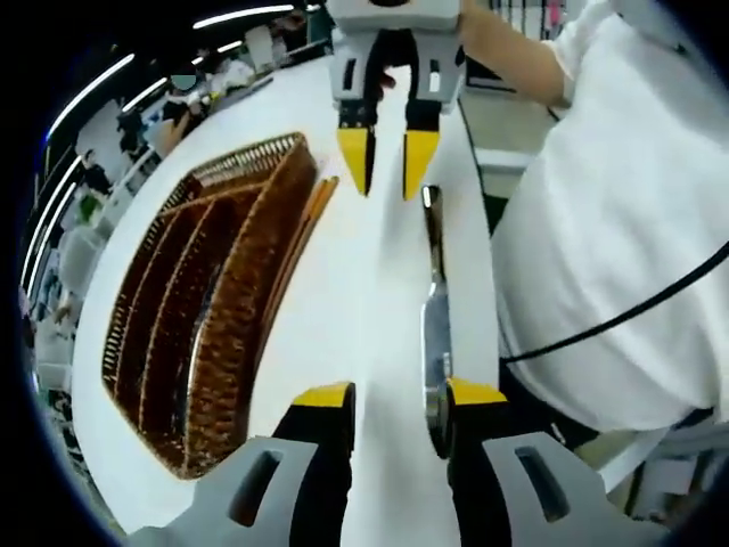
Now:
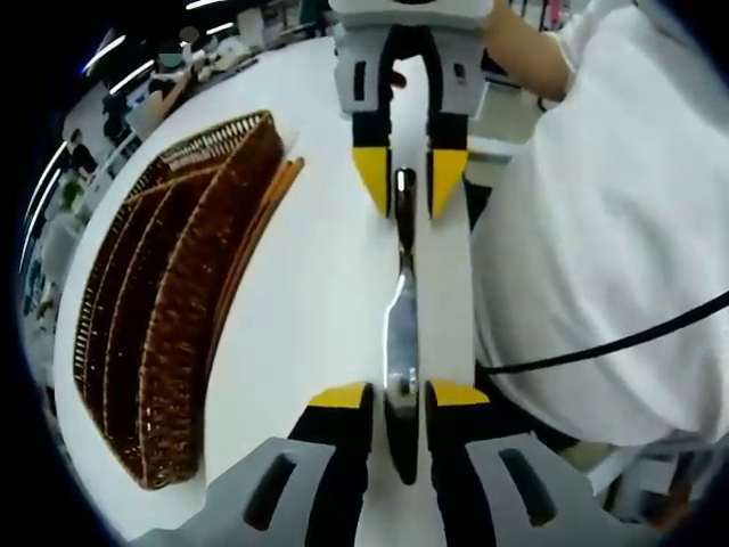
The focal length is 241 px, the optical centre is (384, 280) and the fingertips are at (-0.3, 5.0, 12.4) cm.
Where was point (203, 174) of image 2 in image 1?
[246, 190]
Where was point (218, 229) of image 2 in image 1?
[265, 239]
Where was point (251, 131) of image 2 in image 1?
[289, 151]
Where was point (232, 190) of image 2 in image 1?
[276, 205]
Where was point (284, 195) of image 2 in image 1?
[323, 210]
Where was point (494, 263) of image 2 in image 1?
[513, 266]
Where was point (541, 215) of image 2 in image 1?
[549, 218]
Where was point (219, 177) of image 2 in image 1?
[265, 192]
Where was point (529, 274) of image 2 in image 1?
[541, 271]
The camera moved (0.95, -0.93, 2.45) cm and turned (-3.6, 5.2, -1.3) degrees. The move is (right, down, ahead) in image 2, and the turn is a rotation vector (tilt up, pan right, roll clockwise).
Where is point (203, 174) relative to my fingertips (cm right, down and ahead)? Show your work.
In image 1: (246, 190)
Lens distortion: too large to triangulate
Estimated depth ≈ 14.9 cm
Right of the camera ≈ -15.7 cm
Down from the camera ≈ -9.1 cm
Offset = (right, down, depth) - fingertips = (-15.7, -9.1, 14.9) - (-0.3, 5.0, 12.4) = (-15.4, -14.1, 2.5) cm
Between the fingers? no
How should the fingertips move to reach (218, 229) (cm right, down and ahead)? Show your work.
In image 1: (265, 239)
Lens distortion: too large to triangulate
Estimated depth ≈ 14.6 cm
Right of the camera ≈ -12.5 cm
Down from the camera ≈ -3.8 cm
Offset = (right, down, depth) - fingertips = (-12.5, -3.8, 14.6) - (-0.3, 5.0, 12.4) = (-12.2, -8.8, 2.2) cm
Between the fingers? no
